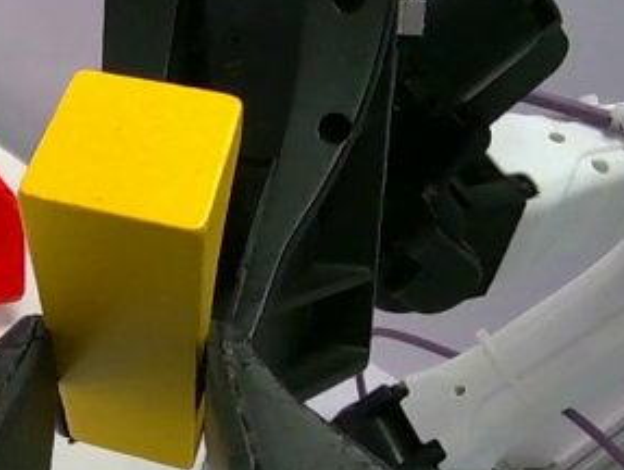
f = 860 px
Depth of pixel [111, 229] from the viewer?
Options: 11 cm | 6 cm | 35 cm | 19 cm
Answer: 11 cm
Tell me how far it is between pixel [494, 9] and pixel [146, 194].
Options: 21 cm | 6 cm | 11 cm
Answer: 21 cm
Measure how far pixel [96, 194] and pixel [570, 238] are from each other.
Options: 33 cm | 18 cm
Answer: 33 cm
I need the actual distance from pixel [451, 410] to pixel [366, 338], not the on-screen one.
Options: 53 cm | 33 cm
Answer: 33 cm
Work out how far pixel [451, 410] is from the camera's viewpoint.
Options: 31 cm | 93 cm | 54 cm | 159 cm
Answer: 54 cm
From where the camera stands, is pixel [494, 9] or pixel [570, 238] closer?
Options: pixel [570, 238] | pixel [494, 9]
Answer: pixel [494, 9]
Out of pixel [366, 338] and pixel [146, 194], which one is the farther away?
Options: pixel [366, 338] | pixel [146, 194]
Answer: pixel [366, 338]
